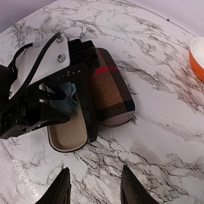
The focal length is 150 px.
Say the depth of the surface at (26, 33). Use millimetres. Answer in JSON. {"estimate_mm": 386}
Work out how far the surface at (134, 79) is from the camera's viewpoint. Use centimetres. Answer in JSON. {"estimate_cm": 27.7}
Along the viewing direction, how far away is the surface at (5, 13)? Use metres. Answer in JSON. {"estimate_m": 0.414}
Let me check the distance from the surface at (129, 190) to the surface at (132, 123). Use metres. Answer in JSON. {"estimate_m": 0.168}
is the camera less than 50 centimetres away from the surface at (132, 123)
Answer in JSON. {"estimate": true}
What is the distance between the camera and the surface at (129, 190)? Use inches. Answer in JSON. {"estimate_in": 2.9}
